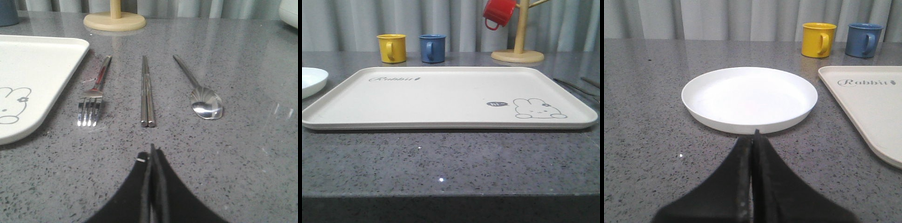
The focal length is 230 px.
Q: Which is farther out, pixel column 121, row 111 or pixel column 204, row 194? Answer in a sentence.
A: Pixel column 121, row 111 is further away.
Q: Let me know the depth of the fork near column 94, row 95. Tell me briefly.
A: Roughly 9.8 inches.
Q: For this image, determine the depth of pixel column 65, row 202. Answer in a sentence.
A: It's 6.2 inches away.
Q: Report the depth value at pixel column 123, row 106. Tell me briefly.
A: 10.1 inches or so.
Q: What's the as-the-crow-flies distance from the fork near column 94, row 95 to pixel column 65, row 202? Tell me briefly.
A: Close to 4.7 inches.
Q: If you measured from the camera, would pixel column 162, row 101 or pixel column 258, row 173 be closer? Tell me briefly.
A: Pixel column 258, row 173, it seems.
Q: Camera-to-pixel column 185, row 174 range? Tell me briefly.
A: Around 7.1 inches.
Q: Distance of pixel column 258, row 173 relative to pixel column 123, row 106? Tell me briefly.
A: About 5.8 inches apart.
